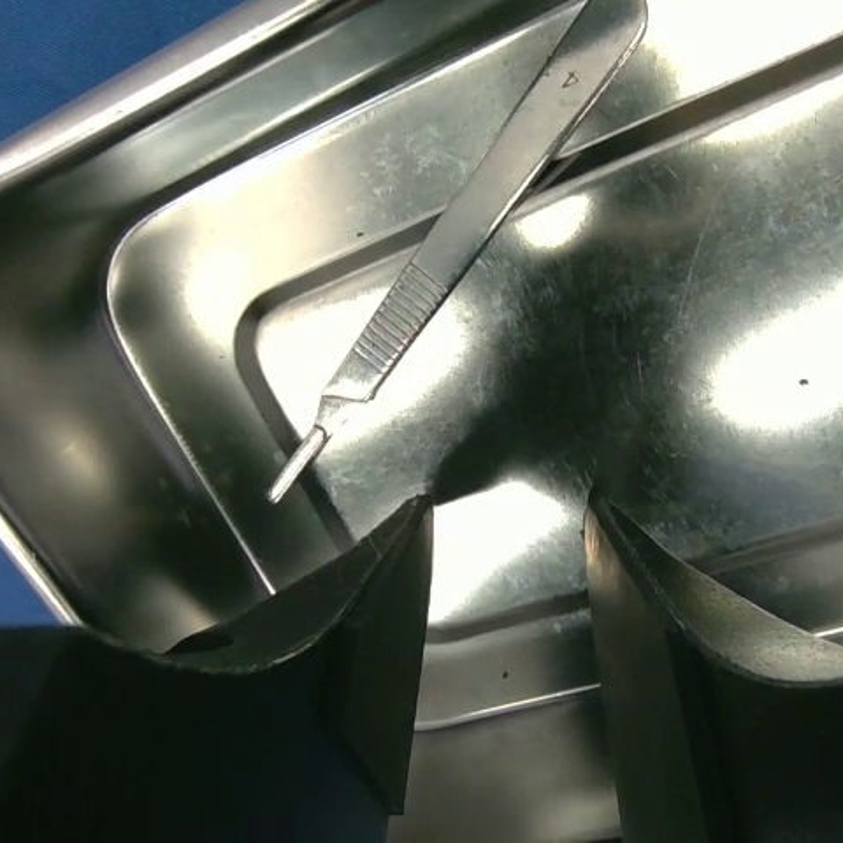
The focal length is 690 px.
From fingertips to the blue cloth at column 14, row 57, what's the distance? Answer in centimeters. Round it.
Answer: 13 cm
